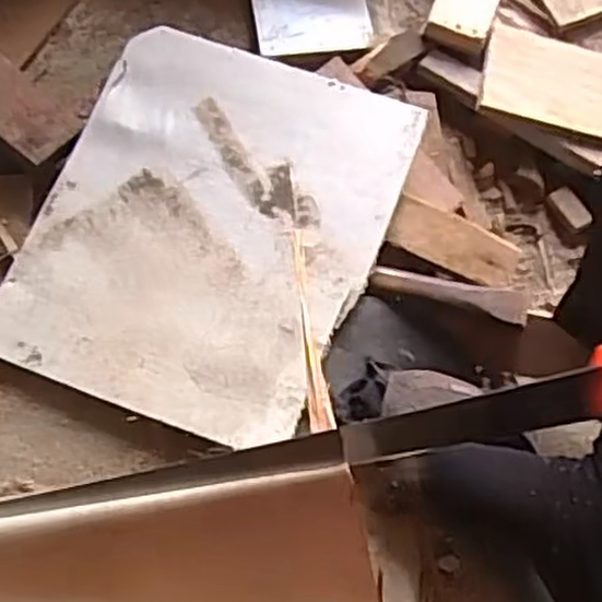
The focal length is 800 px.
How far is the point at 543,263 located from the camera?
0.718 meters

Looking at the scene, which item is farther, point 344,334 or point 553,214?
point 553,214

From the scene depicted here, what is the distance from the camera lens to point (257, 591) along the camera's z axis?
36.9cm

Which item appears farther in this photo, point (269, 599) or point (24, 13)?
point (24, 13)

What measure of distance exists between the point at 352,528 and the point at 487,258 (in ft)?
1.062

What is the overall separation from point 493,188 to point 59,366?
0.402 m

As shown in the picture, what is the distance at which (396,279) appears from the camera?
0.631m

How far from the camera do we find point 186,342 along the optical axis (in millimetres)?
607

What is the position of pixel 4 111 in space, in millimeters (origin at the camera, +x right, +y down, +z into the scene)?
(-248, -158, 642)

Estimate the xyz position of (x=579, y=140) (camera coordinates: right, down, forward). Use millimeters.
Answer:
(229, -135, 706)

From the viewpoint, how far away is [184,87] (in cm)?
66.6

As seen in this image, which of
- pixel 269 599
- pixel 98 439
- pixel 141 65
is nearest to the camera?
pixel 269 599

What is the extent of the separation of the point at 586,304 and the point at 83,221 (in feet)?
1.233

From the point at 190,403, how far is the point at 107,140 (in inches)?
9.23

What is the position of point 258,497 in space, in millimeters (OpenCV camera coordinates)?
(-22, 94, 385)

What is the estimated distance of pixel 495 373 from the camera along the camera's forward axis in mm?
654

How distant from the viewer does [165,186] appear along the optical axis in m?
0.643

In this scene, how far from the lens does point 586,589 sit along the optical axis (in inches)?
20.39

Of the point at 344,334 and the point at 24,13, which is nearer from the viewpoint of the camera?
the point at 344,334

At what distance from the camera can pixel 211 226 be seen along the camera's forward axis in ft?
2.070

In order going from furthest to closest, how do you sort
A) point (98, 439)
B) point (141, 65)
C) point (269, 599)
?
1. point (141, 65)
2. point (98, 439)
3. point (269, 599)

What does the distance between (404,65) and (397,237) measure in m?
0.168

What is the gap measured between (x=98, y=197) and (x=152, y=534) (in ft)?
1.149
